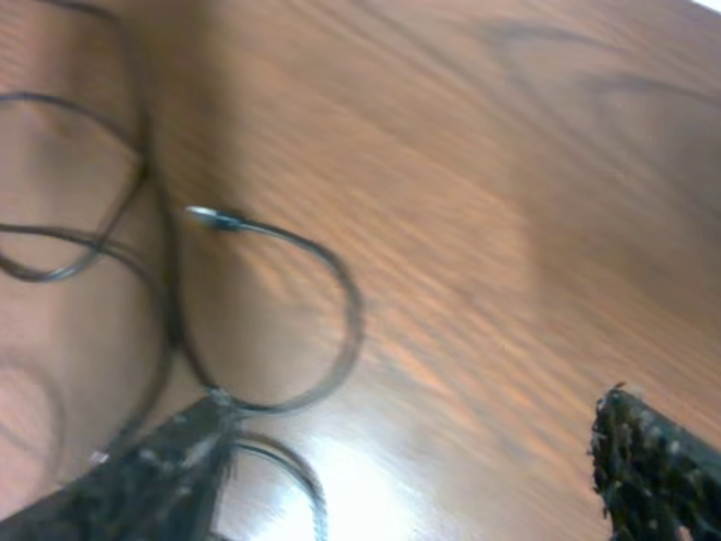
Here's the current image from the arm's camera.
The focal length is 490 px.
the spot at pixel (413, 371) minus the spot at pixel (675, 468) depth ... 25 centimeters.
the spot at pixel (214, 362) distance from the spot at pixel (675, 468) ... 31 centimeters.
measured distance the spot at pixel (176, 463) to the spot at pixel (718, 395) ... 32 centimeters.
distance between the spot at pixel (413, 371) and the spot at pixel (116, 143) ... 29 centimeters.
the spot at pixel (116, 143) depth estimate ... 40 centimeters.
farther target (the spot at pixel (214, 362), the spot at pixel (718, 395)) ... The spot at pixel (214, 362).
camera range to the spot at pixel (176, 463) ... 8 centimeters.
